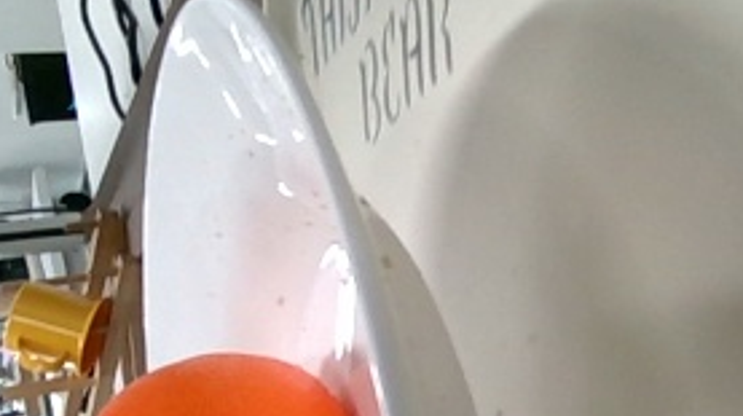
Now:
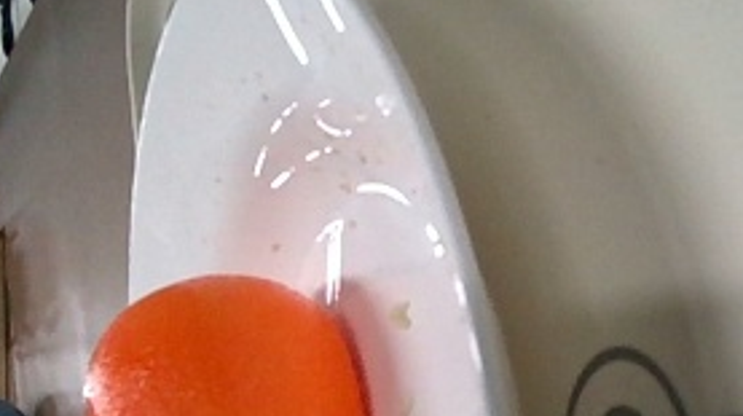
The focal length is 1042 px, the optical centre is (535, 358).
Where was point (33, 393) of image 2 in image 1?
hidden
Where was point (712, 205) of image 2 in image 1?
out of view
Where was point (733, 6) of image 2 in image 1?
out of view
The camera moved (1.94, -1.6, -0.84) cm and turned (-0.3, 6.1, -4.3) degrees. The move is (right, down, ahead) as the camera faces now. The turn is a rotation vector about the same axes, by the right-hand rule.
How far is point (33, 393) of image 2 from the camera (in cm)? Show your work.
Match in image 1: hidden, so can't triangulate
Depth ≈ 79.8 cm
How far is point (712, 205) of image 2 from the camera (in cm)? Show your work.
Match in image 1: out of view, so can't triangulate
Depth ≈ 15.6 cm
